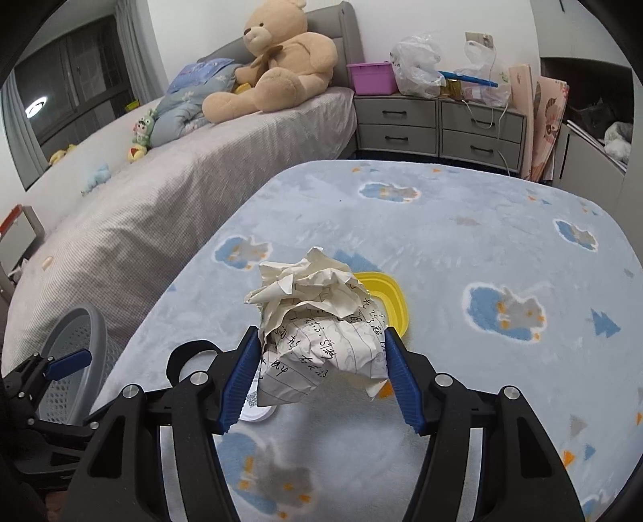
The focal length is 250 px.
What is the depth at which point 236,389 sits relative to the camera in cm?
7.7

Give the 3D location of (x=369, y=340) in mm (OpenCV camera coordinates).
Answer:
(21, 31, 104)

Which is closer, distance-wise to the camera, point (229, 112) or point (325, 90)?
point (229, 112)

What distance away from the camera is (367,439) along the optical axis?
13.0 cm

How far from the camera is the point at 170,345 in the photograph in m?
0.208

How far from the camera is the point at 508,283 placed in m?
0.186

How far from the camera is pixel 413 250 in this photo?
0.240m

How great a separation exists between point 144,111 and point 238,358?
2236 millimetres

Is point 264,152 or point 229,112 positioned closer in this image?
point 264,152

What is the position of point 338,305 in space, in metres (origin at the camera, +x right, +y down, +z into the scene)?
(0.007, 0.017, 0.112)

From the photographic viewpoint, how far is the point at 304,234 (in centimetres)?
29.2

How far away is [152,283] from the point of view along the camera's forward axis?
1.540ft

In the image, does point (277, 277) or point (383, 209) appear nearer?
point (277, 277)

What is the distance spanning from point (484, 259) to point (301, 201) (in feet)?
0.840

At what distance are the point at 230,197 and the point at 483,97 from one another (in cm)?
122.4

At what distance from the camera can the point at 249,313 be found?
22.2 centimetres

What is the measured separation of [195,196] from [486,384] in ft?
2.088
